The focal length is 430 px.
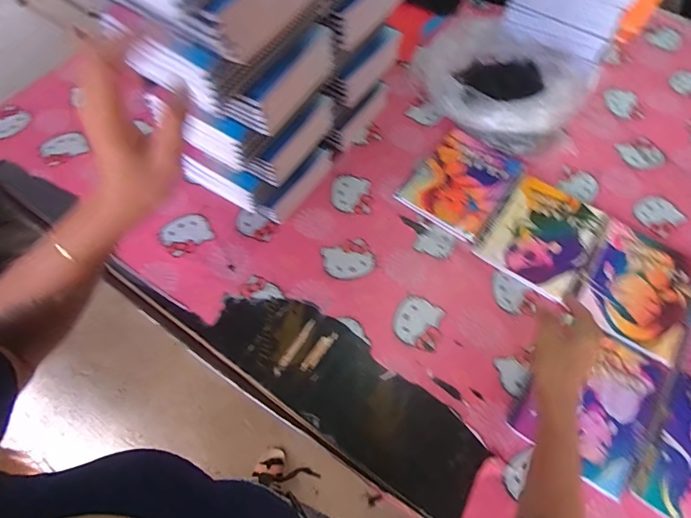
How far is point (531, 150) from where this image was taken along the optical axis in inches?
31.33

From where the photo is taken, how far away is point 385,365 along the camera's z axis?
0.626m

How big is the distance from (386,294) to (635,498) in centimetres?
42.2

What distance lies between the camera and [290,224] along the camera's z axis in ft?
2.417

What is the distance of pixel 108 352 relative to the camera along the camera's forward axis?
5.194 feet

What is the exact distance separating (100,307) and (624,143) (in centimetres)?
168.0

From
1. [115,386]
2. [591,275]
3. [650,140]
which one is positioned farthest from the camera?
[115,386]

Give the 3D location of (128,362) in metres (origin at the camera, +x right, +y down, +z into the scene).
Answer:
(-0.814, 0.391, 1.596)

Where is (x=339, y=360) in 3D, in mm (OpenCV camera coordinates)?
(-8, 151, 633)

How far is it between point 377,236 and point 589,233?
1.175 ft

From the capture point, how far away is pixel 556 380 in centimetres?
45.6

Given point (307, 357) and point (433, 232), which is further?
point (433, 232)

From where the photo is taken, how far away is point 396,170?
0.784 m

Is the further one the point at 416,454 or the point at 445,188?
the point at 445,188

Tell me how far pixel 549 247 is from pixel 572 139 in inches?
10.11

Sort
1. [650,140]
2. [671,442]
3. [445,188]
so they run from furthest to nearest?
[650,140] → [445,188] → [671,442]

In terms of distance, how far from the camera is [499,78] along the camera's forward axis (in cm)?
82.2

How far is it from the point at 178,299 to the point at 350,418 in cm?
32.5

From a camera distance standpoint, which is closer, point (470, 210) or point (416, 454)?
point (416, 454)

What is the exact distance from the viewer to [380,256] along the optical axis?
71.2 centimetres

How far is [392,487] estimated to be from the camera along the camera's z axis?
0.576 meters

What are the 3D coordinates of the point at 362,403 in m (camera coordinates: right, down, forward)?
(0.025, 0.210, 0.614)

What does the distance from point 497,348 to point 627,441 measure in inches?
7.79
